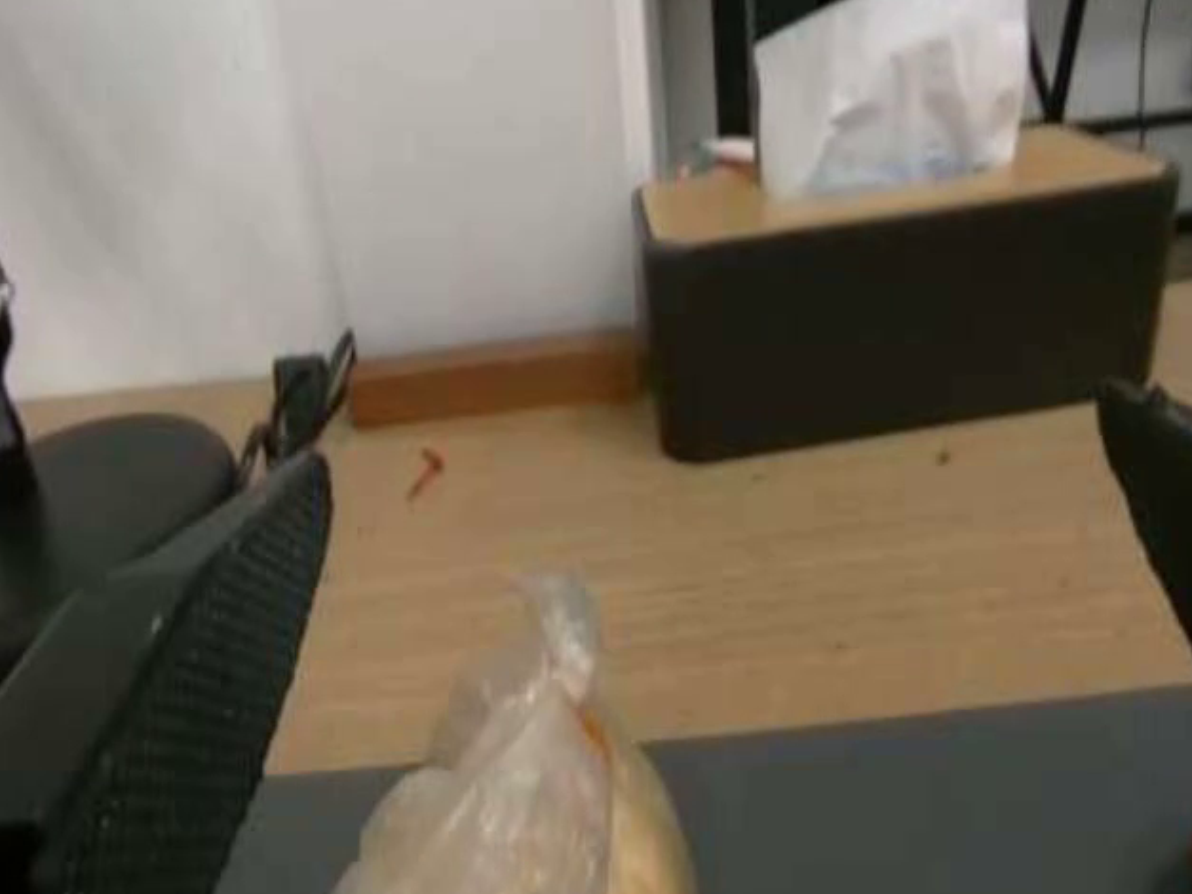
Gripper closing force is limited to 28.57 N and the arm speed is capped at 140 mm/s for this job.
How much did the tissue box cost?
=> Can't tell from the photo.
Estimate the camera's range to the tissue box @ (898, 284). No need to be exact.
=> 0.41m
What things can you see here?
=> I can see a tissue box, a clear plastic bag with something pale in it, a strip of brown wood, a small red scrap, a dark grey mat and two dark gripper fingers on a wooden table.
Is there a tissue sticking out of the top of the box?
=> Yes, a white tissue is sticking out of the top.
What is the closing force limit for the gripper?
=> The gripper's closing force is limited to 28.57 N.
